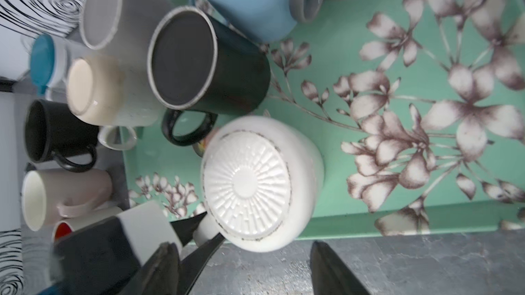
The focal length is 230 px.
**Question:** If the white mug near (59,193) were pushed to the left in the image, would it end up nearer the photo's centre?
a: no
b: yes
**Answer:** a: no

**Question:** If the robot collected items in top-down order as shown in the photo, which of the white mug or the handle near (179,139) would be collected earlier?
a: the handle
b: the white mug
**Answer:** a: the handle

**Question:** From the wrist camera's view, which side of the handle faces away from the gripper: left or right?
a: right
b: left
**Answer:** b: left

**Question:** If the photo is rotated 180 degrees, on which side of the white mug does the handle appear, left or right?
a: left
b: right
**Answer:** a: left

**Question:** If the gripper ignored the item closer to the image's bottom edge, which of the handle or the white mug would it pick?
a: the white mug
b: the handle
**Answer:** b: the handle

**Question:** If you stood behind the camera looking the way it points, which hand would be on the side of the tray near (466,139): right or left?
a: right
b: left
**Answer:** a: right

